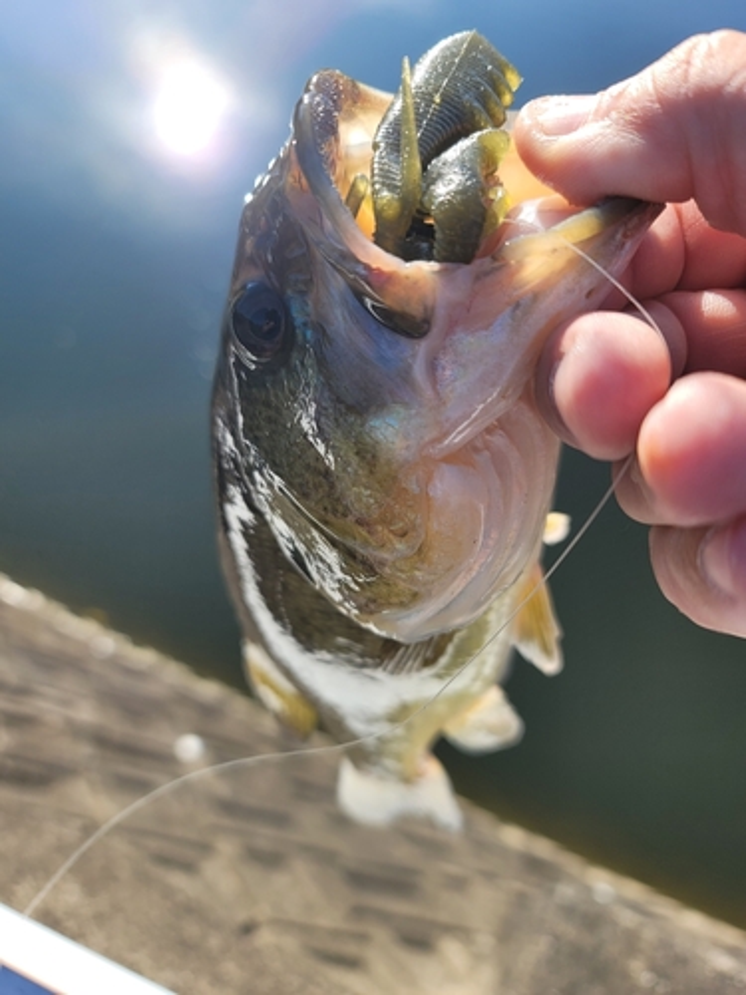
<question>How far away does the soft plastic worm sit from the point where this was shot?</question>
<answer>17.1 cm</answer>
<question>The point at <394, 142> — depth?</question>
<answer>16.4 cm</answer>
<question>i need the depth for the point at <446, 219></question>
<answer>15.9 cm</answer>
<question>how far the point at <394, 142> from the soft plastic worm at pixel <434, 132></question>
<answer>1.1 cm</answer>
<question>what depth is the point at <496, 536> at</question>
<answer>19.6 cm</answer>
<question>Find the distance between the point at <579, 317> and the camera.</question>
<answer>16.2 cm</answer>
